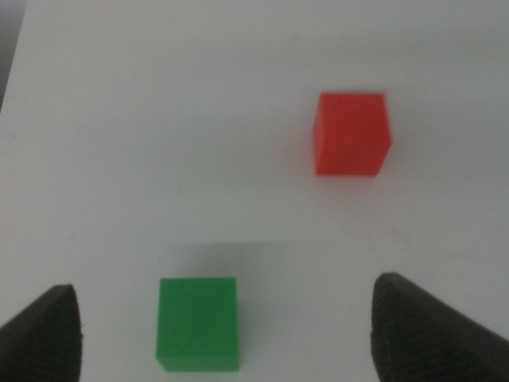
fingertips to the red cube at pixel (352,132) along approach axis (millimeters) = 251
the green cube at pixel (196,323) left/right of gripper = left
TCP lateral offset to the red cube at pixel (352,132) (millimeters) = right: 100
